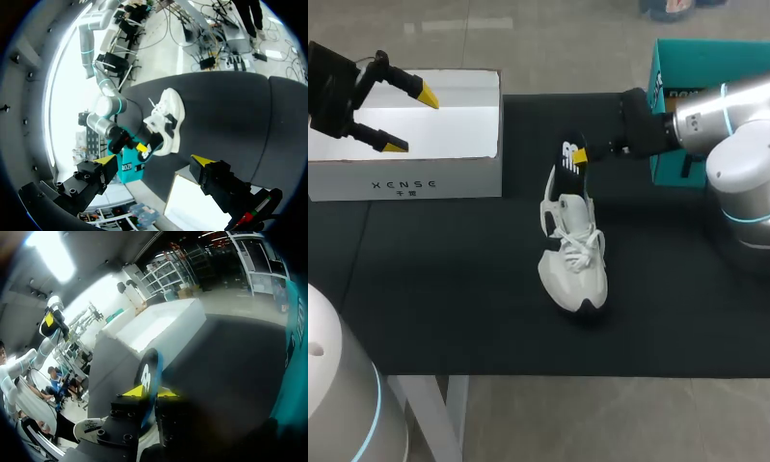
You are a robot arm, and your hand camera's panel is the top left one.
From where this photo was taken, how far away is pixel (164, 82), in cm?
51.9 cm

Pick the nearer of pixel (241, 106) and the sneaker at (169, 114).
pixel (241, 106)

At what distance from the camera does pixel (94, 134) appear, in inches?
100.0 in

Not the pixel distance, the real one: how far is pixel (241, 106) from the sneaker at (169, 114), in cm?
27.4 cm

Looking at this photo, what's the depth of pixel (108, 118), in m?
0.484 m

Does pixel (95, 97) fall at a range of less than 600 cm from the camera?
yes

